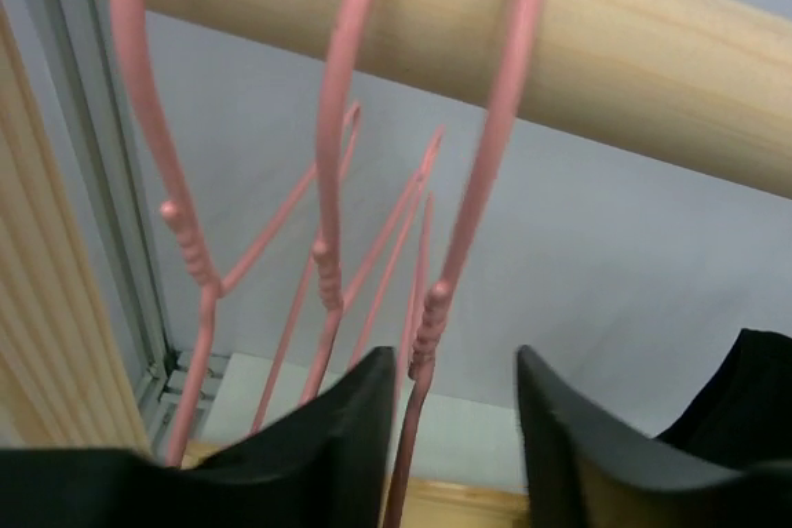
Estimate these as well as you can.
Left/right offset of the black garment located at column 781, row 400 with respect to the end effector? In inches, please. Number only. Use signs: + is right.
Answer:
+8.2
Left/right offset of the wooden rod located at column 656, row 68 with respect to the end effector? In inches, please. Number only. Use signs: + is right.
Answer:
+1.2
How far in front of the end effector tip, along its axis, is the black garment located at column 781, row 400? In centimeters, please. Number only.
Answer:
8.4
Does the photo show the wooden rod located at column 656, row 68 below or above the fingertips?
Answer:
above
